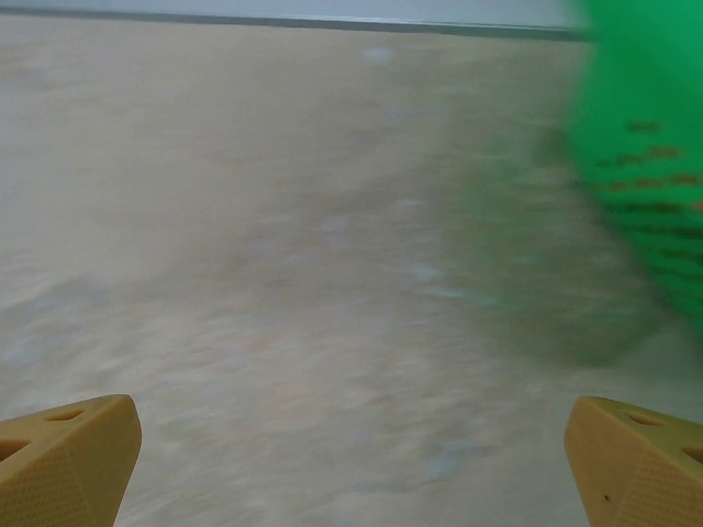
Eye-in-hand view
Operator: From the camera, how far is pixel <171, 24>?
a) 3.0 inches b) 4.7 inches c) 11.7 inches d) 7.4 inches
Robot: d)
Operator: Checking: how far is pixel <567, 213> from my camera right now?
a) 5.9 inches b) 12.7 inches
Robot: a)
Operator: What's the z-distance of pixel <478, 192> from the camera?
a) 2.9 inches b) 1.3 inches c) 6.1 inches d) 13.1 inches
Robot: c)
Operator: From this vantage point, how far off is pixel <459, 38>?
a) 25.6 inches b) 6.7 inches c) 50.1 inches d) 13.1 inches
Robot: b)
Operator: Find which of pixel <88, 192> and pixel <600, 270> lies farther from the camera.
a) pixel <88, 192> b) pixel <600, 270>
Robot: a)
